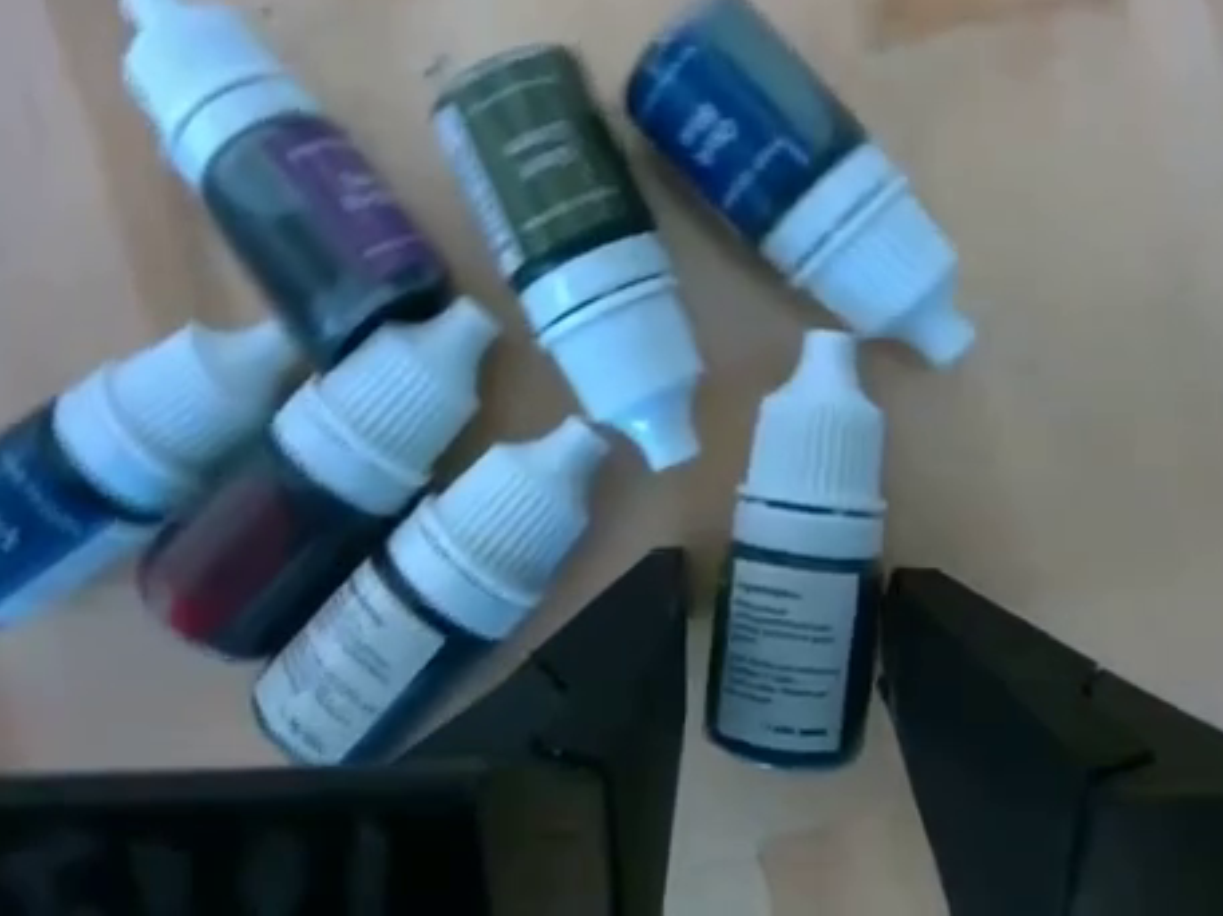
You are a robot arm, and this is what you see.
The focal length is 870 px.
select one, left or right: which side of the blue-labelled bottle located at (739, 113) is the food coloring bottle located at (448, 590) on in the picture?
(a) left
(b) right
(a)
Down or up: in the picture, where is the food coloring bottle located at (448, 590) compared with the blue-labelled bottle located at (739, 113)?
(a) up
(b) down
(b)
